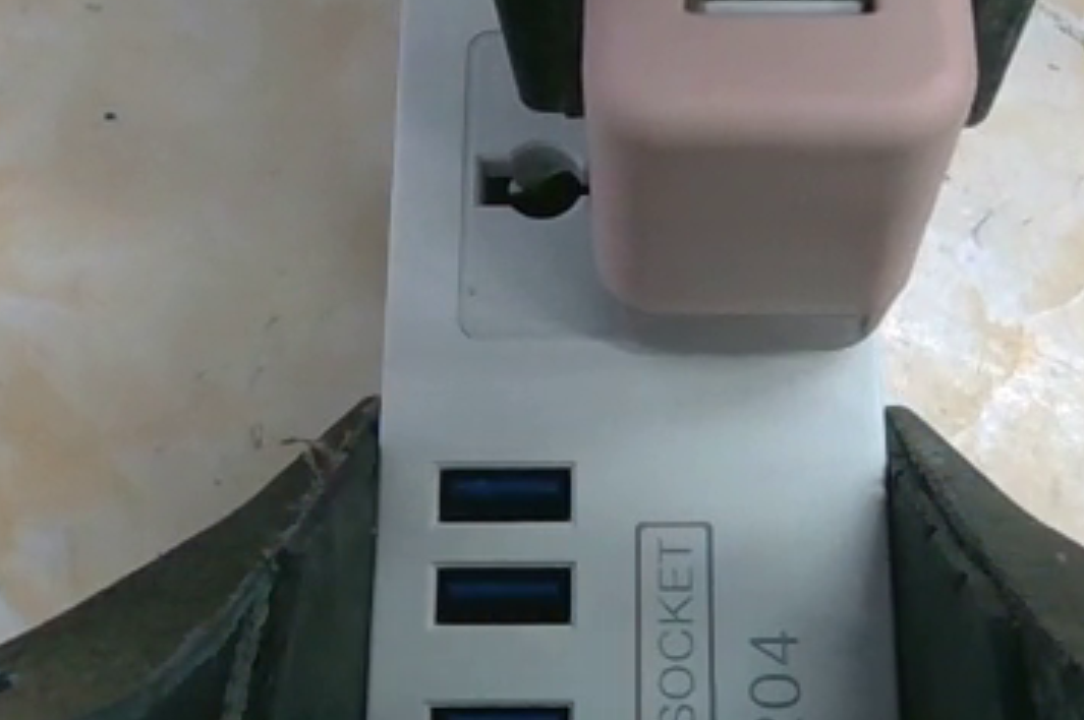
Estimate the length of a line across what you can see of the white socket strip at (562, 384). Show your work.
Actual span: about 4.7 cm
Opposite edges: (383, 384), (877, 384)
Span in the image = 877 - 383 = 494 px
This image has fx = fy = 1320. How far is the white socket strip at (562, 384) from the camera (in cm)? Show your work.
Depth = focal length * actual span / span in the image = 1320 * 4.7 / 494 = 12.6 cm
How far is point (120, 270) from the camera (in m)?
0.17
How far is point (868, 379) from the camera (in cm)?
12.7
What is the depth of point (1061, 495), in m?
0.17
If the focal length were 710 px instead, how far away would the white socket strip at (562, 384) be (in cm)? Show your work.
Depth = focal length * actual span / span in the image = 710 * 4.7 / 494 = 6.8 cm
